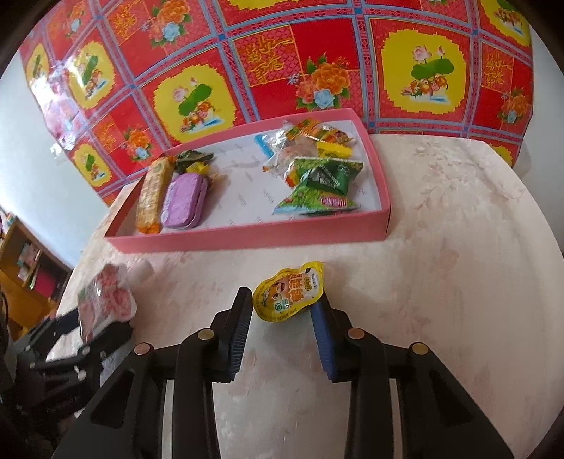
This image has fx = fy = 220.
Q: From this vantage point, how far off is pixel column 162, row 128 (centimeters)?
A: 25.4
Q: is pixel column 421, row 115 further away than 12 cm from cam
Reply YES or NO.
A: YES.
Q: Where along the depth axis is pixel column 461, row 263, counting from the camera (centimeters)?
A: 11.0
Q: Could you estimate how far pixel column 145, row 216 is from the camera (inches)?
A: 8.3
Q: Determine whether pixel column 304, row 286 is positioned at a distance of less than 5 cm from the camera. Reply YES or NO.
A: NO.
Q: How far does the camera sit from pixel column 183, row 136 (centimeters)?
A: 26.7
